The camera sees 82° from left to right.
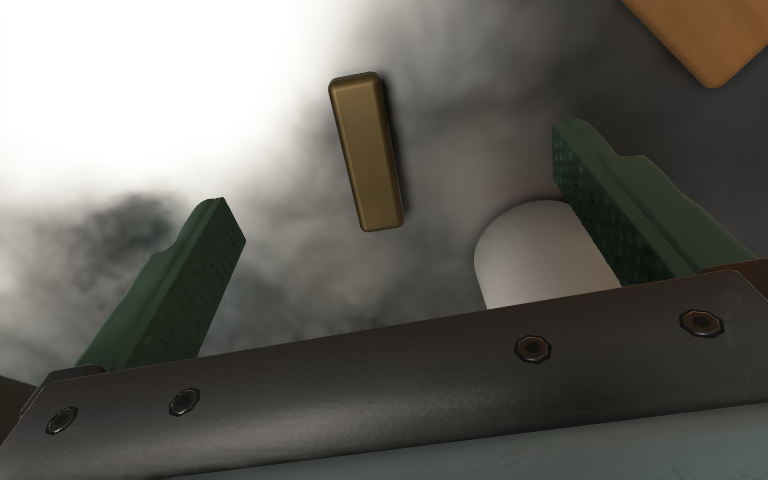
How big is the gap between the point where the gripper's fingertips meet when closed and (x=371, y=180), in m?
0.068

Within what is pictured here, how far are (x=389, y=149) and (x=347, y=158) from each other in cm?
2.1

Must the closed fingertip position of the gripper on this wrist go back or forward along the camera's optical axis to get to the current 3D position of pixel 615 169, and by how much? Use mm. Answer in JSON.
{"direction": "back", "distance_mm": 43}

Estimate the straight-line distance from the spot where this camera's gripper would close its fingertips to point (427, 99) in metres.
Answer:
0.079

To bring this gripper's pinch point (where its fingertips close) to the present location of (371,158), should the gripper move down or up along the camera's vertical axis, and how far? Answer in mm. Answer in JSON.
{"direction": "up", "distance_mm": 21}

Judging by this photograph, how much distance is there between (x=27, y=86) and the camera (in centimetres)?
20.4

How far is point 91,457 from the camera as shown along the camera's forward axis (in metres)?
0.061

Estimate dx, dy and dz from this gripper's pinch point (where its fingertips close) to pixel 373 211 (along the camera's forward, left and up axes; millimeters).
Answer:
(77, 6, -3)

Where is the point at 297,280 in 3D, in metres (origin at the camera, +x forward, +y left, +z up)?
(0.268, 0.052, -0.024)

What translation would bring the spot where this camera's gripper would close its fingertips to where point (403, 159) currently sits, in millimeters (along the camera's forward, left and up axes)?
(75, -9, 23)

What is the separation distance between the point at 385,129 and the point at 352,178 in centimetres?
2.9

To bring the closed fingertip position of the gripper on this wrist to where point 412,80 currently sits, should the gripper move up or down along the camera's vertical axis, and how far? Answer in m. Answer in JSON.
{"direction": "up", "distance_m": 0.056}

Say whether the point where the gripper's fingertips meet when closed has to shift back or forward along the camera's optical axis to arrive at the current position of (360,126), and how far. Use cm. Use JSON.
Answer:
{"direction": "forward", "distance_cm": 5.2}

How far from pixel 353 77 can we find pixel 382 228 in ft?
0.253

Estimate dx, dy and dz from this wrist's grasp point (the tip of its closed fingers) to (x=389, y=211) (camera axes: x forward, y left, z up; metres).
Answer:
(0.077, -0.002, -0.003)

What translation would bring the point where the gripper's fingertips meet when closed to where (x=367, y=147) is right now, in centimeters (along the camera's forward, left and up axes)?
(5.8, 0.8, 2.6)

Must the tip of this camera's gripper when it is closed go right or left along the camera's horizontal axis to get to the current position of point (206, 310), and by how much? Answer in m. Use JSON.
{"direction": "left", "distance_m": 0.053}

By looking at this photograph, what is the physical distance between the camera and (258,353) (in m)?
0.070

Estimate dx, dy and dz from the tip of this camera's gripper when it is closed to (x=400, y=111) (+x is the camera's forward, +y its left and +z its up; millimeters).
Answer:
(62, -7, 44)

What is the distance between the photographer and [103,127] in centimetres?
21.5
